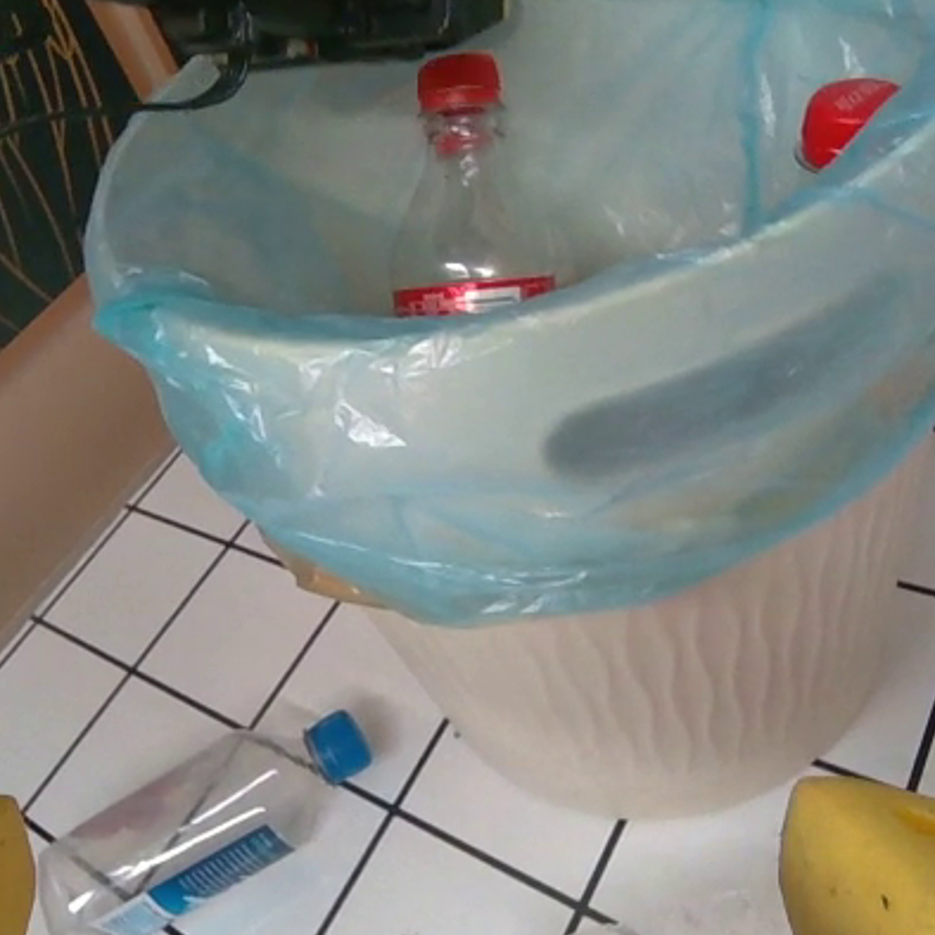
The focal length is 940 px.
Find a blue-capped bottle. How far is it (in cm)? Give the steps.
Location: (233, 808)
Edge pixels: (47, 922), (362, 731)
Size in pixels = √((362 − 47)² + (922 − 731)²) = 368 px
True size ≈ 16.5 cm
Depth = focal length × true size ÷ size in pixels = 940 × 16.5 ÷ 368 = 42.1 cm
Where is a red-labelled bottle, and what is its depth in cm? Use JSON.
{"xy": [478, 250], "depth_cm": 40.2}
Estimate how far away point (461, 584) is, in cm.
24.2
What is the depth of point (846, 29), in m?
0.286
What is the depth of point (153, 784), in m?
0.446
